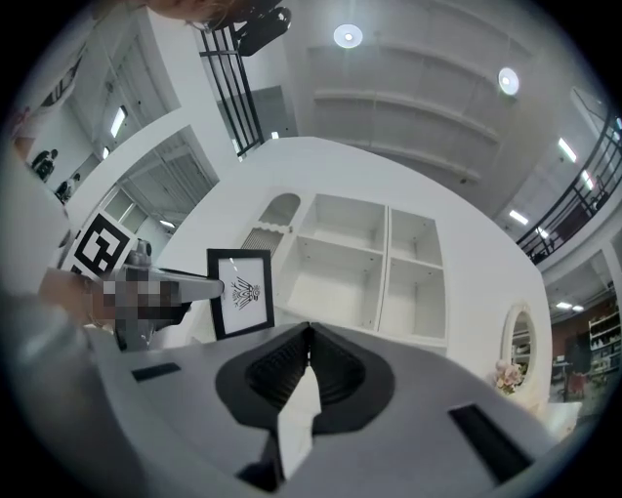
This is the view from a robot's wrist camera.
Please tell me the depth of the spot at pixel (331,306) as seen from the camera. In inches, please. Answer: 28.3 in
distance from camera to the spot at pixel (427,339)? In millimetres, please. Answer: 400 mm
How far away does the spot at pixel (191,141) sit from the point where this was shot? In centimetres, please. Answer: 117.4 cm
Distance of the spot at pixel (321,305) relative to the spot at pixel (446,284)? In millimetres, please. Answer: 583 mm
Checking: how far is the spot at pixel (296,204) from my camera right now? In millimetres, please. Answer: 812 mm
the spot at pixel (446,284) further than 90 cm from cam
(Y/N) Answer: N
